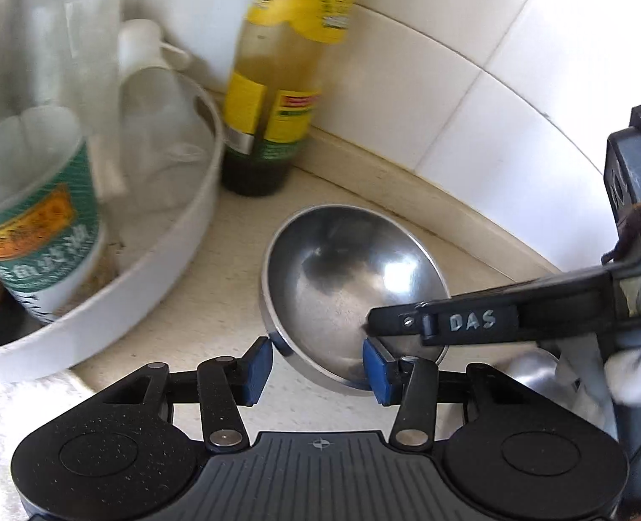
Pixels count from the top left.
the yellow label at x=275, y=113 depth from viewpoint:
0.190 metres
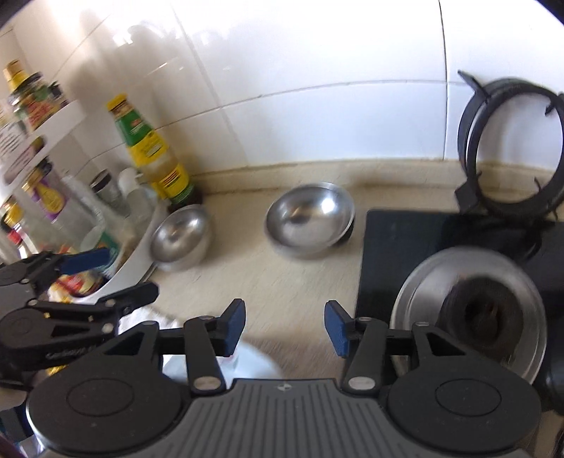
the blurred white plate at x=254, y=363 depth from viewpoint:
0.254 metres
